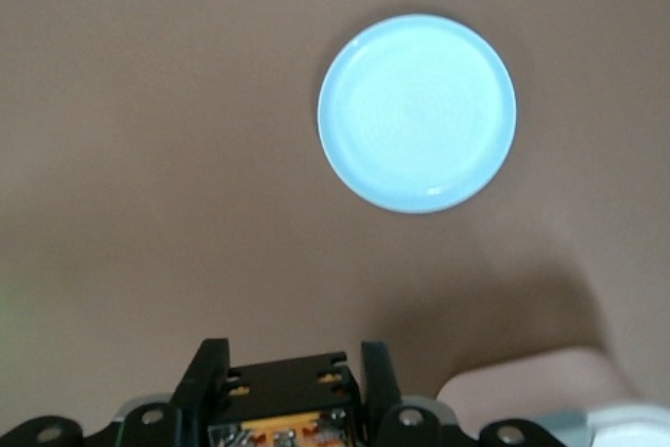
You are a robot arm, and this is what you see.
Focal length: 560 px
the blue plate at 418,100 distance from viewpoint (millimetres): 539
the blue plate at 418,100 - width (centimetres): 18.6
